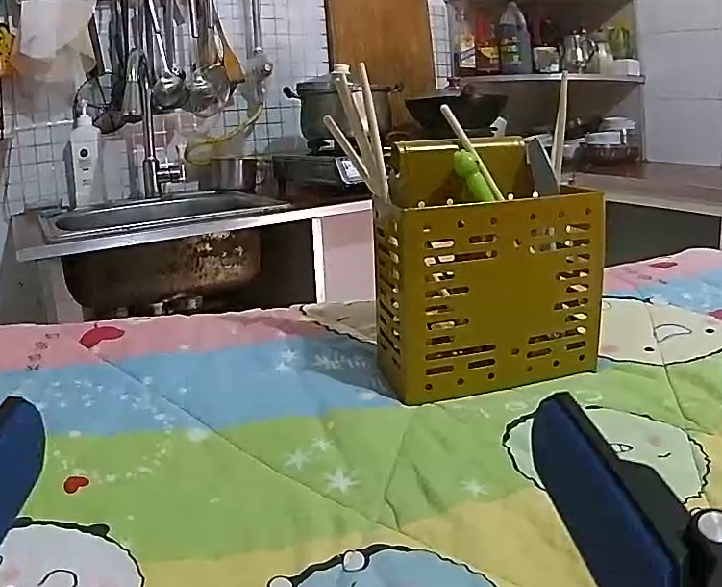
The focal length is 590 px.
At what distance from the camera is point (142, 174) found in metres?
1.517

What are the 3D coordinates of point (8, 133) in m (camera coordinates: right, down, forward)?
(-0.835, -0.372, 1.198)

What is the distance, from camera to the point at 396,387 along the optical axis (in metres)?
0.398

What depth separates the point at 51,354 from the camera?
44.3 cm

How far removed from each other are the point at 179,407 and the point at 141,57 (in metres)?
1.323

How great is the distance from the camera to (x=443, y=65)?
6.795 ft

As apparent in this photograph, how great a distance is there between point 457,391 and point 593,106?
2151 mm

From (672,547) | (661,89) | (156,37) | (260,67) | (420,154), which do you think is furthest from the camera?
(661,89)

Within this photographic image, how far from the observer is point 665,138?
1.957 m

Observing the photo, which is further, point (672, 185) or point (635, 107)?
point (635, 107)

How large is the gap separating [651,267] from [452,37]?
5.686 ft

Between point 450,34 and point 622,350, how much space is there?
1.929m

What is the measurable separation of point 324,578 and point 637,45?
227.2 cm

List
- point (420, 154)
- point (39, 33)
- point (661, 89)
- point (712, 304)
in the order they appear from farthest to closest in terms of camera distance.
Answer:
point (661, 89) → point (39, 33) → point (712, 304) → point (420, 154)

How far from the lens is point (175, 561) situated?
23.4 cm

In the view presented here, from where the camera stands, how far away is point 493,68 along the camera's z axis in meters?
2.049

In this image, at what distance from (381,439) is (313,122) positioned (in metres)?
1.266

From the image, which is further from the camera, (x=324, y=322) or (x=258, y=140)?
(x=258, y=140)

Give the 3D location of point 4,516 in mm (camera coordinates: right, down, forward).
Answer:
(-60, 41, 85)

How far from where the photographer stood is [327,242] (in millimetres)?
1282

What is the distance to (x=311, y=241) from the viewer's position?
1.262m

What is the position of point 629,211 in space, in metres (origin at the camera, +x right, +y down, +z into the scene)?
(0.777, -0.217, 1.578)

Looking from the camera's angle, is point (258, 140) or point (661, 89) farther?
point (661, 89)
